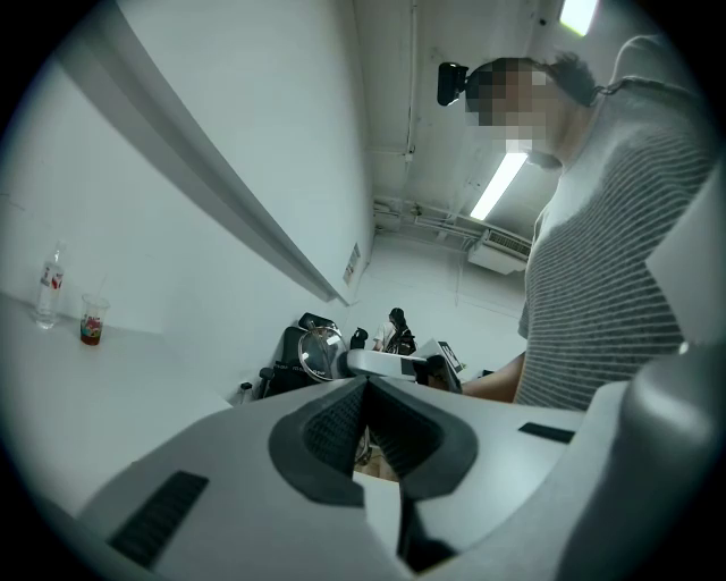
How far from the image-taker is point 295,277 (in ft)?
4.636

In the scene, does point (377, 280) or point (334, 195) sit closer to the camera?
point (334, 195)

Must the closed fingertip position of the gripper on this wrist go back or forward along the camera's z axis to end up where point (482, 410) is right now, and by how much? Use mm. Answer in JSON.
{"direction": "back", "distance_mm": 60}

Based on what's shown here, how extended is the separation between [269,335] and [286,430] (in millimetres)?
1433

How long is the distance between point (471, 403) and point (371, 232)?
2.970 metres

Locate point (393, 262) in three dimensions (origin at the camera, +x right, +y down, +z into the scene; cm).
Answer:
(53.9, -49.4, 294.3)

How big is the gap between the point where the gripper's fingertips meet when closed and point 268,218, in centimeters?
97.4

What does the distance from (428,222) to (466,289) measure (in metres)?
1.302

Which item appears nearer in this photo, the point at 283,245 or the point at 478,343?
the point at 283,245

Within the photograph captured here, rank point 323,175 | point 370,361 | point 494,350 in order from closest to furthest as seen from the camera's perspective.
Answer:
point 370,361
point 323,175
point 494,350

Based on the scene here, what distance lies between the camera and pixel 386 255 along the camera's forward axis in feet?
9.815

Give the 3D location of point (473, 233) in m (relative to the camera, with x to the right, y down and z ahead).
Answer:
(1.748, -0.907, 2.343)

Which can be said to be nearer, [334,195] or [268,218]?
[268,218]

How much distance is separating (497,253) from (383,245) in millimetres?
1873

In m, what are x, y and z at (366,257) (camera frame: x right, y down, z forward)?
(0.082, -0.589, 2.936)

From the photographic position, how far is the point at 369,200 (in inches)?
88.47

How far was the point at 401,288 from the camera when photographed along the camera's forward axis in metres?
2.799

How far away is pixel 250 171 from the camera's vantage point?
22.43 inches

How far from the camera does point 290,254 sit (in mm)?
1263

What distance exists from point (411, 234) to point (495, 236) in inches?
54.94

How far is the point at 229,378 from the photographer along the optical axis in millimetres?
905

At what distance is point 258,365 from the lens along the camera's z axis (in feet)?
3.863

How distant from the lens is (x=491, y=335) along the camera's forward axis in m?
2.402

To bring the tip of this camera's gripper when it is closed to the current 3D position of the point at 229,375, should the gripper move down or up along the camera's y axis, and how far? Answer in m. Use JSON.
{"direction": "down", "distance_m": 0.508}

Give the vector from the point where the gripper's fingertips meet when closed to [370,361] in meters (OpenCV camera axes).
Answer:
(0.000, 0.017, 0.053)

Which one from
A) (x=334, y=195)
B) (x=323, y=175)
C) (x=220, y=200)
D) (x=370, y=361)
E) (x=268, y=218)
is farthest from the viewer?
(x=334, y=195)

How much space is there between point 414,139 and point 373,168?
2.104 feet
